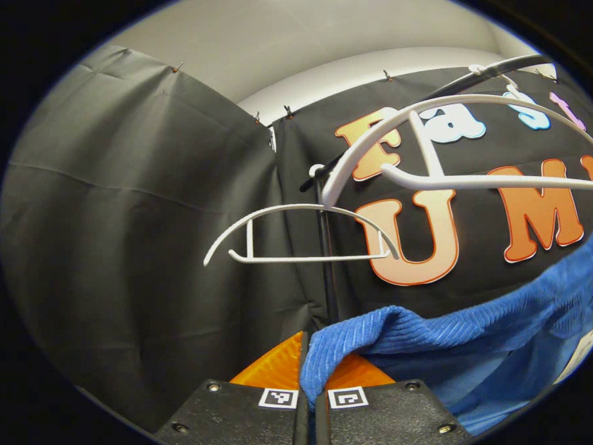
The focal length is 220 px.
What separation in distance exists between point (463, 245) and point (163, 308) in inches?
29.46

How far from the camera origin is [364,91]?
0.72 meters

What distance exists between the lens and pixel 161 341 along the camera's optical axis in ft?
0.99

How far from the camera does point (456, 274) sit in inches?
17.40

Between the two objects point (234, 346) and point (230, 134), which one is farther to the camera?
point (230, 134)

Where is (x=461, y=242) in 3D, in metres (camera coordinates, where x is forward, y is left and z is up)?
(0.446, -0.443, -0.057)

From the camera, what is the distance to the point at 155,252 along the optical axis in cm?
38.4

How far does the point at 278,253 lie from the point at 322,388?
67.1cm

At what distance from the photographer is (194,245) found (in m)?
0.48

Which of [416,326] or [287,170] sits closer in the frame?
[416,326]

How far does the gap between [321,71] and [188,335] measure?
78.49 inches

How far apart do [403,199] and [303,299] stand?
19.87 inches

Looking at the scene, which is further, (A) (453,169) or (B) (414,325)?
(A) (453,169)

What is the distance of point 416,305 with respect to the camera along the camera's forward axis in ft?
1.66

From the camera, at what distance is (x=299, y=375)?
75 millimetres

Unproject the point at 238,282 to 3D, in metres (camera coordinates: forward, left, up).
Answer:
(0.535, 0.159, -0.181)

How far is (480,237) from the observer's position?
0.41 metres
